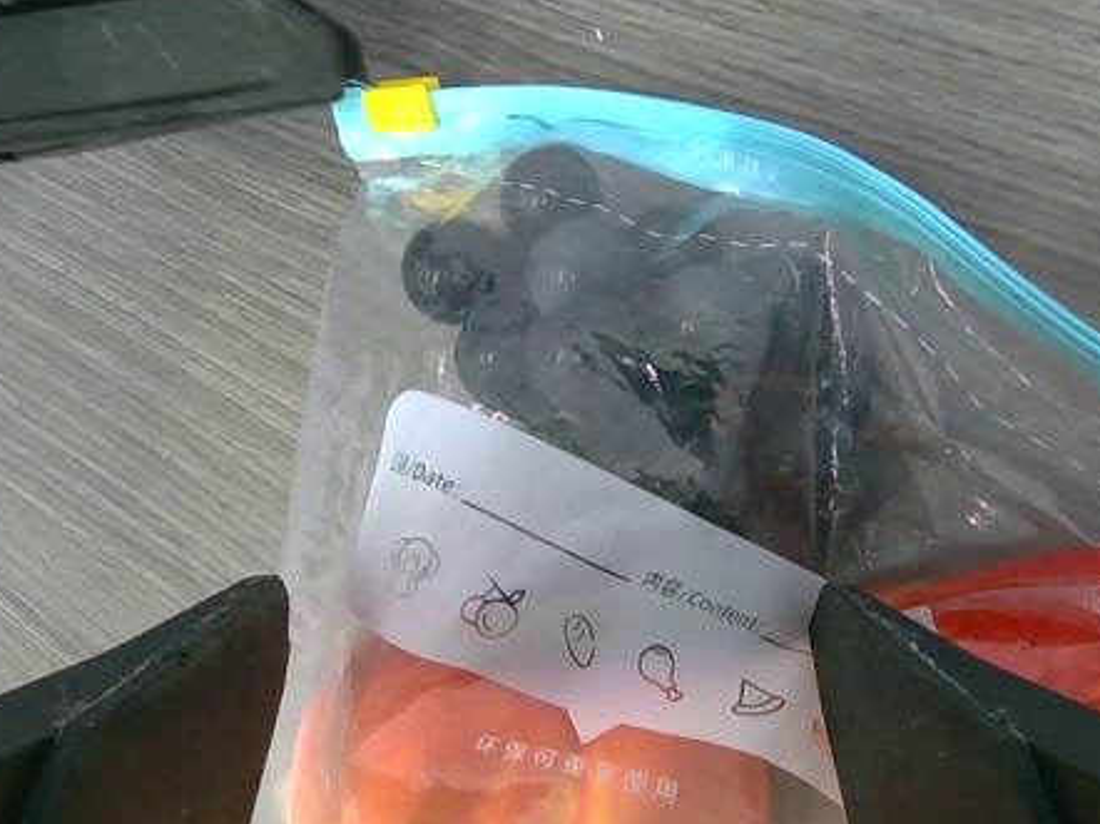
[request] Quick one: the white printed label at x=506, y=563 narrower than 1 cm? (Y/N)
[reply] N.
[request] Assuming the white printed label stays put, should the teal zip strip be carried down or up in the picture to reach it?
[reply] Down.
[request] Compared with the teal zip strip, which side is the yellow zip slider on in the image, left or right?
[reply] Left.
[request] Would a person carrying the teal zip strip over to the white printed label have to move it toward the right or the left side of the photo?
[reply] Left.
